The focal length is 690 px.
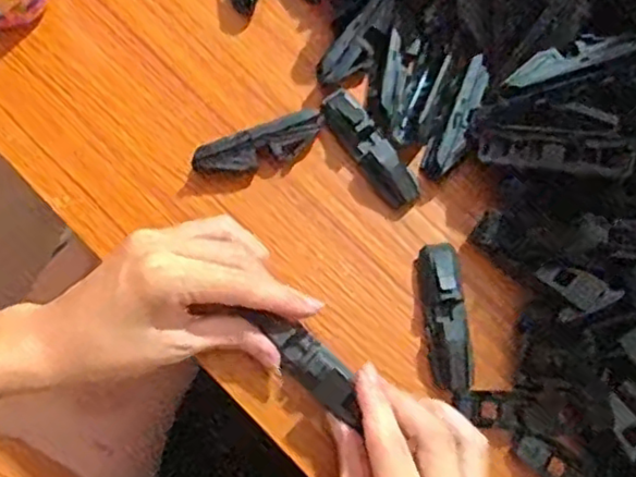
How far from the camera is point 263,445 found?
1.946 ft

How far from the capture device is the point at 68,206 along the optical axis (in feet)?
1.242

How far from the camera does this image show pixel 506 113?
350 mm

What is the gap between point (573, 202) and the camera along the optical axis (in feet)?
1.115

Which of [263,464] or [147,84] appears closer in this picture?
[147,84]

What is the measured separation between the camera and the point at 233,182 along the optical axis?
37.9cm

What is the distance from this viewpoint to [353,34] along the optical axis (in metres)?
0.376

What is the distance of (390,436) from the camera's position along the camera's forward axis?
0.302m

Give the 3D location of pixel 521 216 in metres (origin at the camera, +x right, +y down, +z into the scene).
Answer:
(0.104, -0.011, 0.351)

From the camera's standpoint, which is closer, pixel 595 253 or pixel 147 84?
pixel 595 253

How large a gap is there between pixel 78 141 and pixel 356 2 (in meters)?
0.172

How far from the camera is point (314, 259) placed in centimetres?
37.4

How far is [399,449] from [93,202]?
0.686ft

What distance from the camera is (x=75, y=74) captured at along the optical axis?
0.404 m

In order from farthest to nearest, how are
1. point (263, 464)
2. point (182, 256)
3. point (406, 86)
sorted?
point (263, 464)
point (406, 86)
point (182, 256)

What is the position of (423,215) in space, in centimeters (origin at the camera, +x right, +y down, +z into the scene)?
(5.7, -1.3, 37.3)

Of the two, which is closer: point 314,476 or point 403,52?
point 314,476

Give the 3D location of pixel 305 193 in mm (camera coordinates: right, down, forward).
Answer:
(-7, -25, 379)

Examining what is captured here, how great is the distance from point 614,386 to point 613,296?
43 mm

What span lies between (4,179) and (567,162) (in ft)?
3.040

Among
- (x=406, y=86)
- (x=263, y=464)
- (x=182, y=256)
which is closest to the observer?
(x=182, y=256)

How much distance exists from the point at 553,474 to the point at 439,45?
23.3 cm

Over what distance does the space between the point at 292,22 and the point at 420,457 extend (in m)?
0.252
